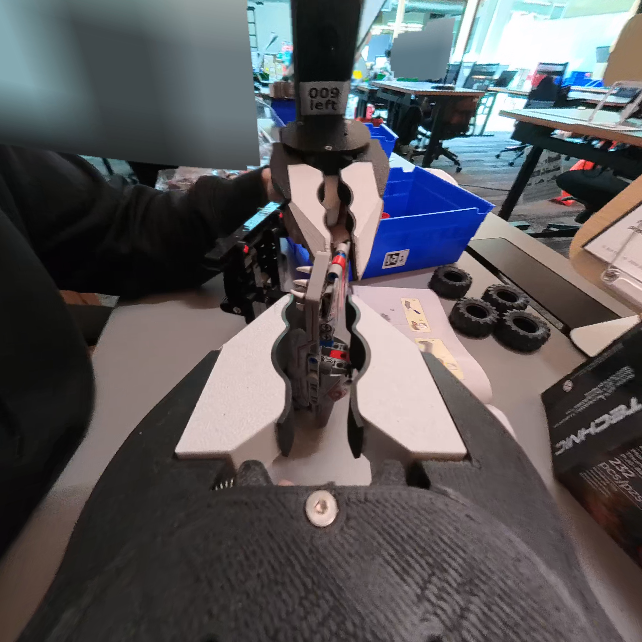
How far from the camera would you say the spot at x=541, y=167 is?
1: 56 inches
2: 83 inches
2
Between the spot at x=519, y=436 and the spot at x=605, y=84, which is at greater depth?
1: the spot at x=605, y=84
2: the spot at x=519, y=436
1
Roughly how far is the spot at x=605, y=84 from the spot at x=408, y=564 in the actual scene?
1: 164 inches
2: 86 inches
2
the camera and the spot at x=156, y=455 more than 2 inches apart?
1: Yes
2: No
1
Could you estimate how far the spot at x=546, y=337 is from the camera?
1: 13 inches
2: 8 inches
1
